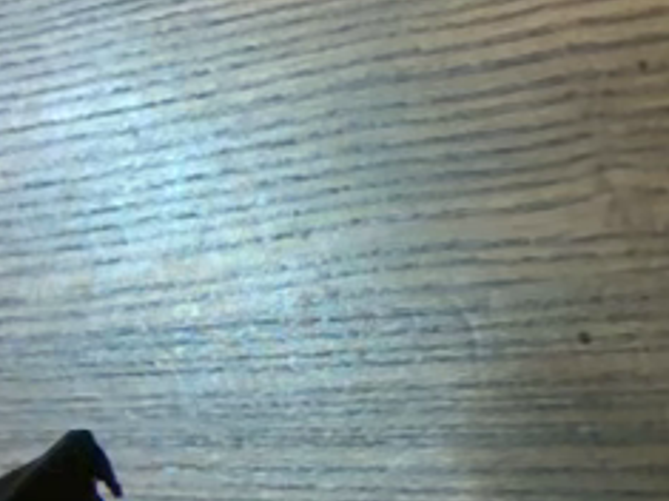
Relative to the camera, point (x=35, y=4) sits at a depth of 174 mm.
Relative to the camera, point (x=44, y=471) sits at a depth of 96 mm.
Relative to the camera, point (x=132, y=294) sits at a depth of 163 mm.
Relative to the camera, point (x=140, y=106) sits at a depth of 162 mm.
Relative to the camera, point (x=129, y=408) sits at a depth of 163 mm.
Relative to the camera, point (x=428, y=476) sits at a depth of 136 mm.
